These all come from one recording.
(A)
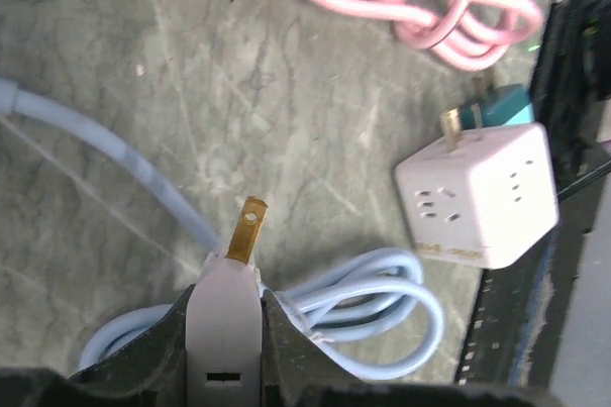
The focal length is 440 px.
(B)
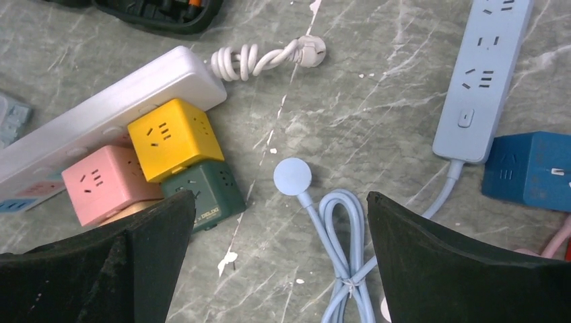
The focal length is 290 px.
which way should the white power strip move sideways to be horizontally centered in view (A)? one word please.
left
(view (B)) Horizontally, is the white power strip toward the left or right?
left
